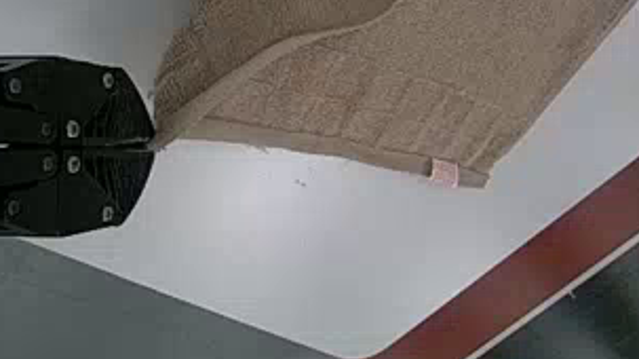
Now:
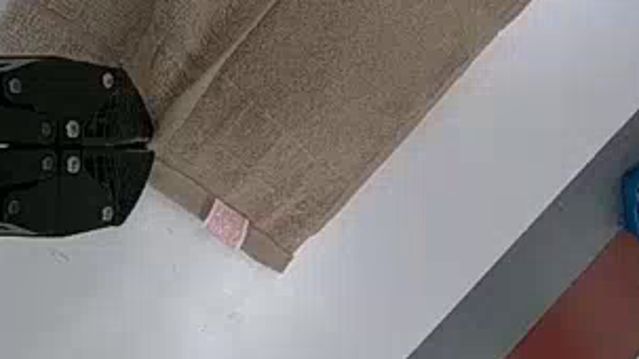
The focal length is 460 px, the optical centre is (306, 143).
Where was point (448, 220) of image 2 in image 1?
[569, 159]
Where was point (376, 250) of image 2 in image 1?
[511, 180]
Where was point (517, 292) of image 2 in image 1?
hidden
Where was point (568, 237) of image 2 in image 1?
hidden
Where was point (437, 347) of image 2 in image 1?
hidden
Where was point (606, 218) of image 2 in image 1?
hidden
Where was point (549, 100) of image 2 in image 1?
out of view
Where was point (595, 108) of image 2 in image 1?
out of view
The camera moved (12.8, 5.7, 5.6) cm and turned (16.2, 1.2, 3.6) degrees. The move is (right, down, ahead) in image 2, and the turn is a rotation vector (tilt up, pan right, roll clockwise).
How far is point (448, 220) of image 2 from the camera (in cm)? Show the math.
Same point in image 1: (569, 159)
Lens distortion: small
Without the rotation = (569, 159) rotated by (-16.2, -1.2, -3.6) degrees = (573, 276)
Parallax in x = 573 − 448 = 125 px
Pixels from centre = 573 − 306 = 267 px
Depth = (focal length × move right − pixels from centre × move ahead) / parallax = (460 × 12.8 − 267 × 5.6) / 125 = (5888 − 1495.2) / 125 = 4392.8 / 125 = 35.1 cm
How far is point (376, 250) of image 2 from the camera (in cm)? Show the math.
Same point in image 1: (511, 180)
Lens distortion: small
Without the rotation = (511, 180) rotated by (-16.2, -1.2, -3.6) degrees = (518, 303)
Parallax in x = 518 − 376 = 142 px
Pixels from centre = 518 − 306 = 212 px
Depth = (focal length × move right − pixels from centre × move ahead) / parallax = (460 × 12.8 − 212 × 5.6) / 142 = (5888 − 1187.2) / 142 = 4700.8 / 142 = 33.1 cm
